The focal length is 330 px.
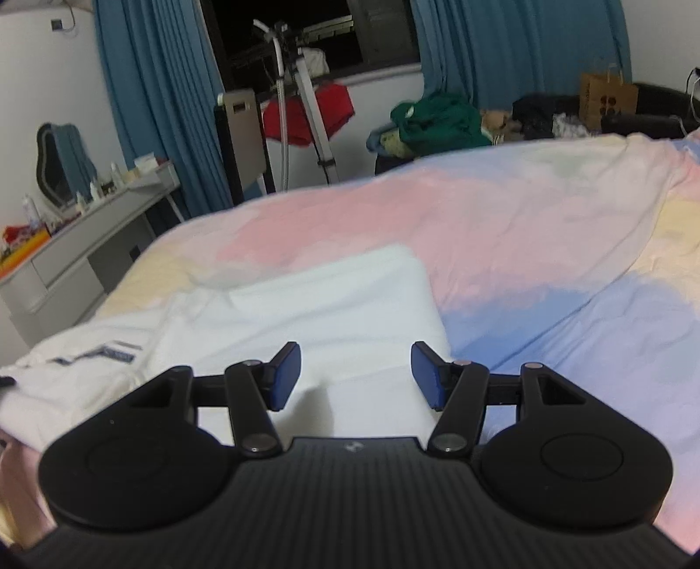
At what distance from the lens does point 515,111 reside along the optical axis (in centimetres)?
128.1

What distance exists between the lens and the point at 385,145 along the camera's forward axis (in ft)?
4.75

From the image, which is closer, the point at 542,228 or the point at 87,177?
the point at 542,228

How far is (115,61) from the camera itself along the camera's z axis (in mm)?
1368

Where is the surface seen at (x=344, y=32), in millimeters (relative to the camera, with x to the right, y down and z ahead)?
(-70, -1472, 1589)

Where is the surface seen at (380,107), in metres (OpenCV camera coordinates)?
(0.134, -0.906, 1.604)

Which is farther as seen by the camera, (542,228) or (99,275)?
(99,275)

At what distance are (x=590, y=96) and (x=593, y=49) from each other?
441 mm

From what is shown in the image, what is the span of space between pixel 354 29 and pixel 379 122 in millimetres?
663

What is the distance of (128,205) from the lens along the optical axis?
1.35m

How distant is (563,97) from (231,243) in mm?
1819

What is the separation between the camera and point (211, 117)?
163.2 centimetres

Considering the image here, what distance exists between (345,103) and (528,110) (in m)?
0.82

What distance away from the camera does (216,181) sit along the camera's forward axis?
1842 mm

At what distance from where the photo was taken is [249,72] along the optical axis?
1882 mm

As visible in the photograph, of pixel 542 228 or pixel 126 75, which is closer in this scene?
pixel 542 228

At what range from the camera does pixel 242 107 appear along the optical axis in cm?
106.9

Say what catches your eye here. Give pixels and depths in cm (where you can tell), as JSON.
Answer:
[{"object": "bedspread", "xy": [547, 245], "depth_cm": 35.3}, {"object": "red cloth", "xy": [334, 108], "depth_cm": 128.4}, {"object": "blue-printed label", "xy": [112, 352]}, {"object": "white garment", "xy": [315, 302]}]
